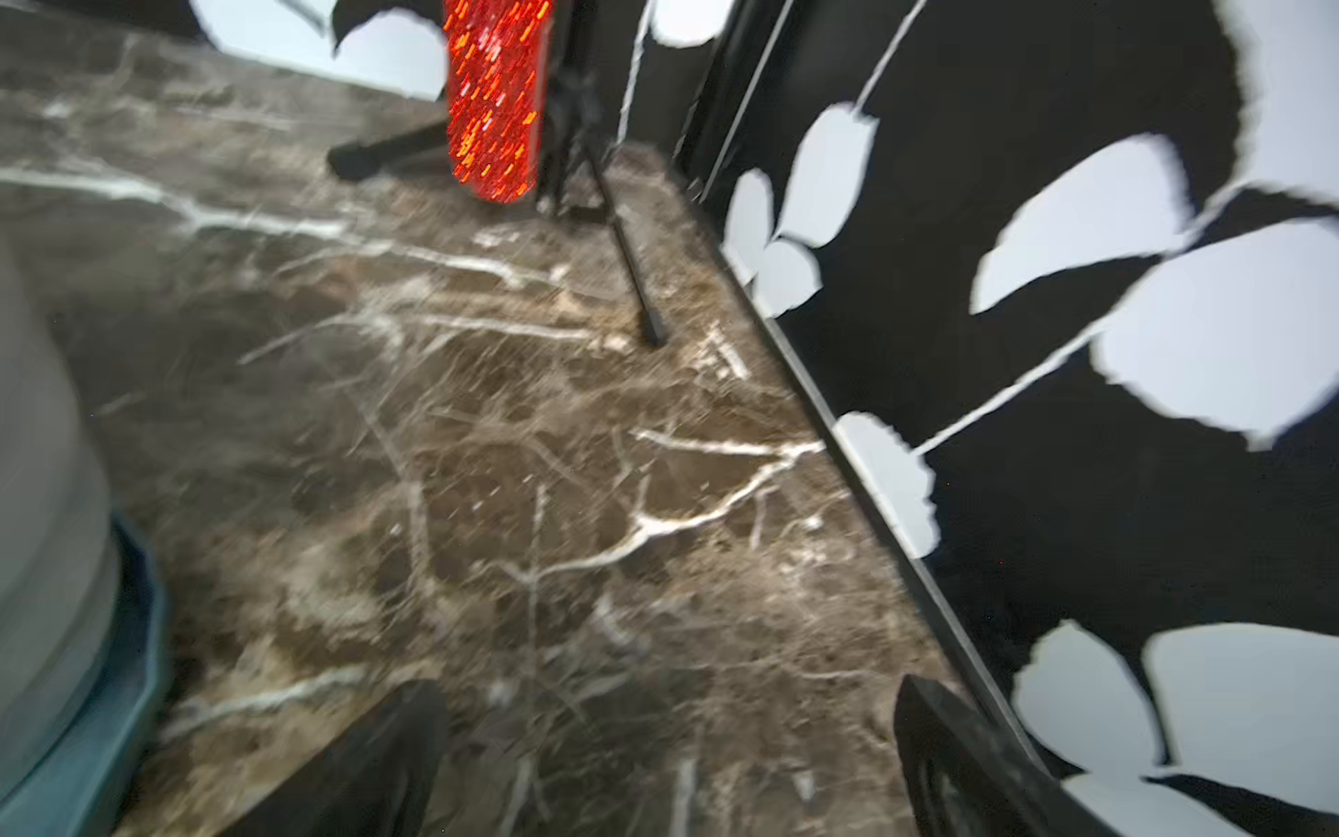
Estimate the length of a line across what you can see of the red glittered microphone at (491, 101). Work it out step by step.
Real size ≈ 3.8 cm
Opposite edges: (448, 101), (542, 101)
Size in the image = 542 - 448 = 94 px
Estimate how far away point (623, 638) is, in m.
0.173
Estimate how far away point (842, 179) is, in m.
0.347
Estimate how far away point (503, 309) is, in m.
0.241
